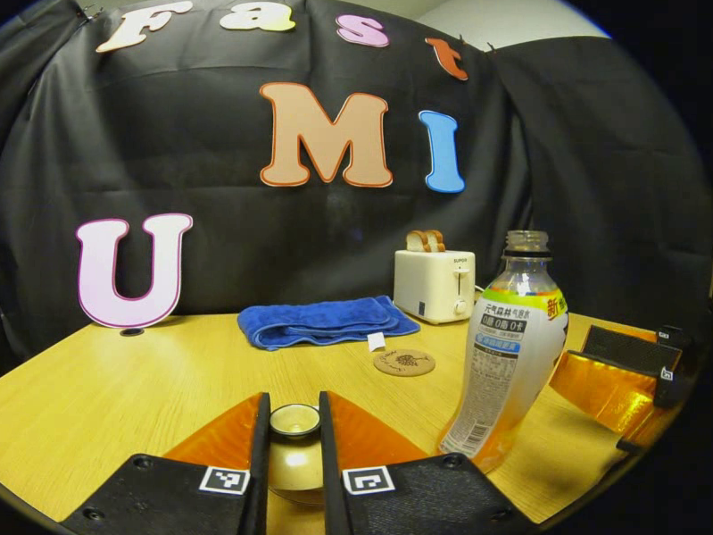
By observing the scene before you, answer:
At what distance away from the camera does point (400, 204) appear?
0.75 m

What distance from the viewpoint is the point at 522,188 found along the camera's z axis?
91.3 cm

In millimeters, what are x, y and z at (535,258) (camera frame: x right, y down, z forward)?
(104, -6, 141)

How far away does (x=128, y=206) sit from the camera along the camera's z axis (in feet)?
1.56

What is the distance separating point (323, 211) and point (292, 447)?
0.62 metres

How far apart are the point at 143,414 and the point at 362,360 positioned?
11.89 inches

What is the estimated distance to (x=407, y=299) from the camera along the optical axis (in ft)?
2.17

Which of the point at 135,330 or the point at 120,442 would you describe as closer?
the point at 120,442

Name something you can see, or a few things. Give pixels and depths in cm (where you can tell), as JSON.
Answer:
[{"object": "water bottle", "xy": [511, 344]}, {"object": "coaster", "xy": [405, 362], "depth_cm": 38.5}, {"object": "table", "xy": [101, 388], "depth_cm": 21.3}]

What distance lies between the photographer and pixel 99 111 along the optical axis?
381mm

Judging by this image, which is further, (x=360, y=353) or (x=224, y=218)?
(x=224, y=218)

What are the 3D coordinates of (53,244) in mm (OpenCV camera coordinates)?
(-692, -70, 378)

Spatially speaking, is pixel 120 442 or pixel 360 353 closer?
pixel 120 442

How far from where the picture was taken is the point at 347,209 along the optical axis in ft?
2.26

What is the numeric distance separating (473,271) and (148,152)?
0.78 metres

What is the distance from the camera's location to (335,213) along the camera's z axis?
2.231 feet

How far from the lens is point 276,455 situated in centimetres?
9.9

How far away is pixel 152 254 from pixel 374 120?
2.251 feet
